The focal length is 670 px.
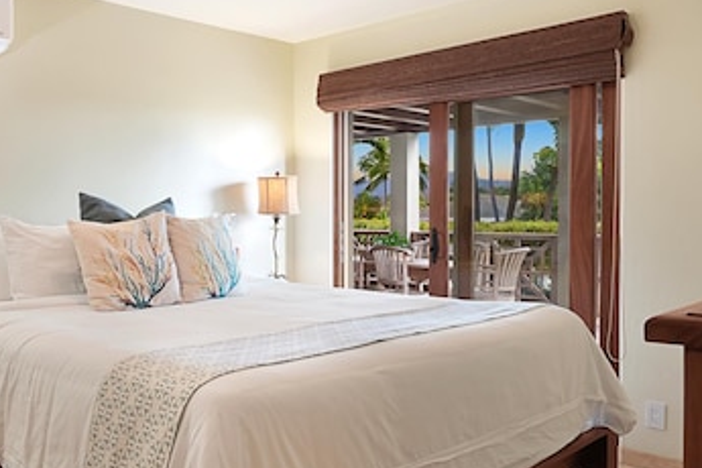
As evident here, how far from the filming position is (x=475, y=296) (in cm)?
416

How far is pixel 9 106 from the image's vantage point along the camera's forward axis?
3.22m

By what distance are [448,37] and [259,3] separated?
3.73ft

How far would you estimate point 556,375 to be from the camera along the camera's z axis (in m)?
2.47

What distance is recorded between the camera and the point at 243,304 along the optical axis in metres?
2.89

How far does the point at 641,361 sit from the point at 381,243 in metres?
1.80

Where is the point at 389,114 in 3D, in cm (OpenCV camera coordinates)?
(23, -79, 452)

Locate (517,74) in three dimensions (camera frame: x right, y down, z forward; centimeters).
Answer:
(87, -86, 378)

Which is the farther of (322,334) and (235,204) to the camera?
(235,204)

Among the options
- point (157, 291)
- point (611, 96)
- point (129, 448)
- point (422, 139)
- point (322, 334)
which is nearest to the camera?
point (129, 448)

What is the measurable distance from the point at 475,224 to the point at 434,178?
372mm

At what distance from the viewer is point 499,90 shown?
387 centimetres

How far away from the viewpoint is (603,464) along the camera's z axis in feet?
8.93

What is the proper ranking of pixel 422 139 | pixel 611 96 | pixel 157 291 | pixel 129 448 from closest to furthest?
pixel 129 448, pixel 157 291, pixel 611 96, pixel 422 139

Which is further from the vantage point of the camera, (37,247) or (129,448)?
(37,247)

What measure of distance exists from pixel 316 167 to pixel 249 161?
0.51 metres

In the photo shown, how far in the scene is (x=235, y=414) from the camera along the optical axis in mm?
1440

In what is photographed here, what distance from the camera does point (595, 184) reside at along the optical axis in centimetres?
365

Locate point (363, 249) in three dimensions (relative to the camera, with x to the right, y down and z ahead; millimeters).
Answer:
(65, 107, 4824)

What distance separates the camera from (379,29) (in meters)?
4.39

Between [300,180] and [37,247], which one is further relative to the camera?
[300,180]

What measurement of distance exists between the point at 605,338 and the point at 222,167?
8.04 ft

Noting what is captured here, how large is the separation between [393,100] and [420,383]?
2678 mm
